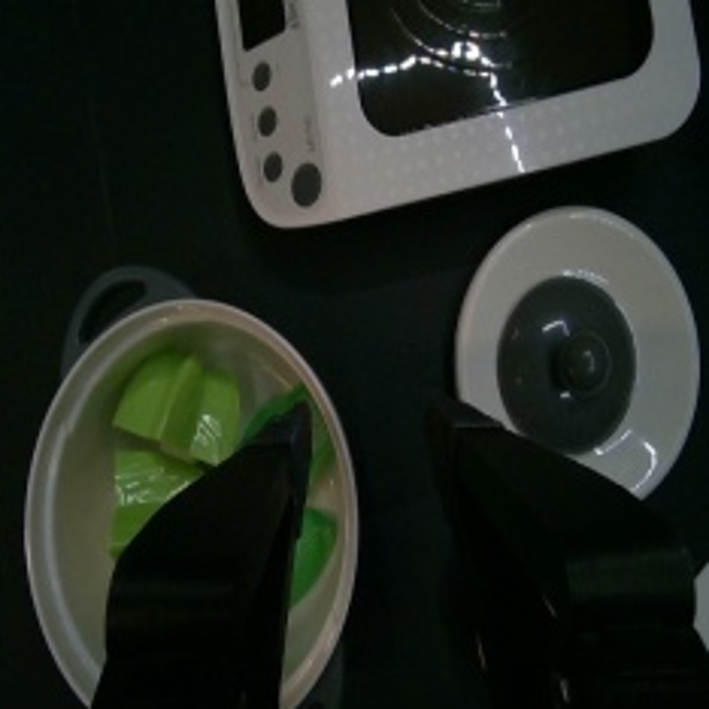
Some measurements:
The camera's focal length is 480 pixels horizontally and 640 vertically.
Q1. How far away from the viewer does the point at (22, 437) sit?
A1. Depth: 22.7 centimeters.

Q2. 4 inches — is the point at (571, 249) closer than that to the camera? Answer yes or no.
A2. no

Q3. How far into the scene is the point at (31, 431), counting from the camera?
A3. 22.7 centimeters, roughly.

